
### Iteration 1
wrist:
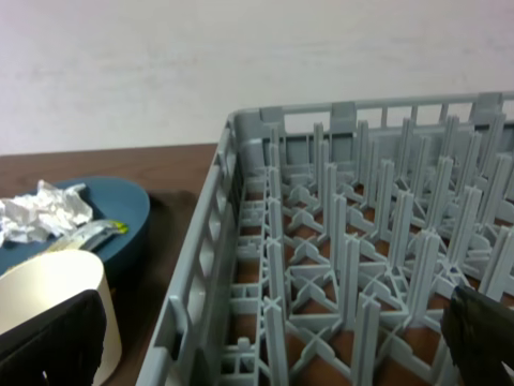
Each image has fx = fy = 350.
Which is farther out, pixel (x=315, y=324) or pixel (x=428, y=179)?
pixel (x=428, y=179)
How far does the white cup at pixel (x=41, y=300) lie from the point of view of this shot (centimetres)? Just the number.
25.5

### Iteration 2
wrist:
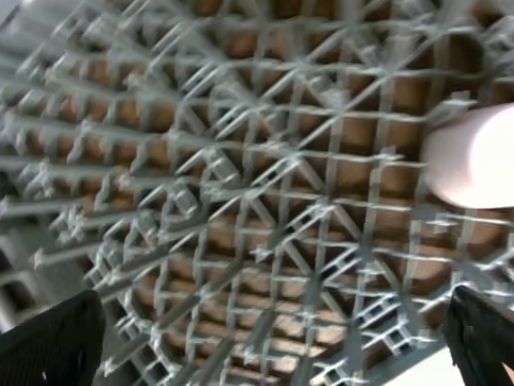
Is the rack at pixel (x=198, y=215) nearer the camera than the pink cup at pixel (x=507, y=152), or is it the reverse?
pink cup
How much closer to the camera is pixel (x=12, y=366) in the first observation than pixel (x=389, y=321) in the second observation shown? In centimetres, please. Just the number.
23.3
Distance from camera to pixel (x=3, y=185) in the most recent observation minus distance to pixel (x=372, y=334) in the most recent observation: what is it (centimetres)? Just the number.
7.3
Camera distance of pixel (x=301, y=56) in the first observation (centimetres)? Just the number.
53.8
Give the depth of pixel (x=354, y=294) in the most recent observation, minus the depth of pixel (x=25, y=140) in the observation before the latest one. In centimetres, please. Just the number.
-34.1
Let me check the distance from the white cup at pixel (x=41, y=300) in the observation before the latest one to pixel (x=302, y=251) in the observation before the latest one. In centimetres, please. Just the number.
21.6
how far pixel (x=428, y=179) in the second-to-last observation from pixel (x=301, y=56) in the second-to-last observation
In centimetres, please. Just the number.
26.7
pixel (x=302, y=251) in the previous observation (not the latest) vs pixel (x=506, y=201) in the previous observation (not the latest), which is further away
pixel (x=506, y=201) in the previous observation (not the latest)
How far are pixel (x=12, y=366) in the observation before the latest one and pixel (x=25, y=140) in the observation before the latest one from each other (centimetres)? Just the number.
70.6
